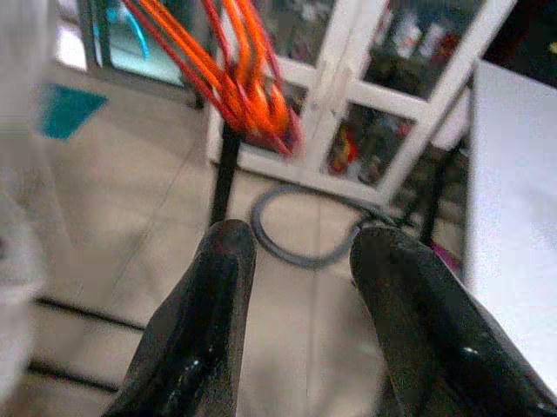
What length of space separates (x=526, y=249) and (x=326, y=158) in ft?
3.25

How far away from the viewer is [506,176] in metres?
0.35

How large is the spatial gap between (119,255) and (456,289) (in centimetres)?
103.2

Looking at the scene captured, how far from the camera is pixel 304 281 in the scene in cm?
97.9

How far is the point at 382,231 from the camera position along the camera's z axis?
94mm

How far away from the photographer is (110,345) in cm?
82.2

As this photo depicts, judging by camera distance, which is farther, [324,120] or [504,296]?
[324,120]

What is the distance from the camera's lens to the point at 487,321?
0.205 feet

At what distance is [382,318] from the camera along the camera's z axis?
82 millimetres

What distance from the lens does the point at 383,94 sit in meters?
1.03

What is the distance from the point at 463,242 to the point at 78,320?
88.5 centimetres

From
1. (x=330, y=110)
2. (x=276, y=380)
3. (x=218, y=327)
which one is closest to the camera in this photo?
(x=218, y=327)

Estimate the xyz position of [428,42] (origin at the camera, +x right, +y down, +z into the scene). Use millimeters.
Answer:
(414, -447, 954)

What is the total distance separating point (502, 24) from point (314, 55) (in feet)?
1.67

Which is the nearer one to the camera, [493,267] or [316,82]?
[493,267]

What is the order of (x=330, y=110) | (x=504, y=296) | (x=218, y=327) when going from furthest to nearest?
(x=330, y=110), (x=504, y=296), (x=218, y=327)

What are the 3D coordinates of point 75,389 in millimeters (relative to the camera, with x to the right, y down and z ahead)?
(-455, 416, 777)

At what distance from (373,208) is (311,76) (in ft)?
1.66

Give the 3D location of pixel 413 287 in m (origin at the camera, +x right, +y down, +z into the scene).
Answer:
(0.027, 0.017, 0.070)

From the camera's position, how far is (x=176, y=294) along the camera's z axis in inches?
2.64

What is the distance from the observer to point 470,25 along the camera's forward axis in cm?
87.9

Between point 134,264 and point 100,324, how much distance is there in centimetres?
17.4

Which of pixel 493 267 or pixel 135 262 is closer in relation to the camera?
pixel 493 267
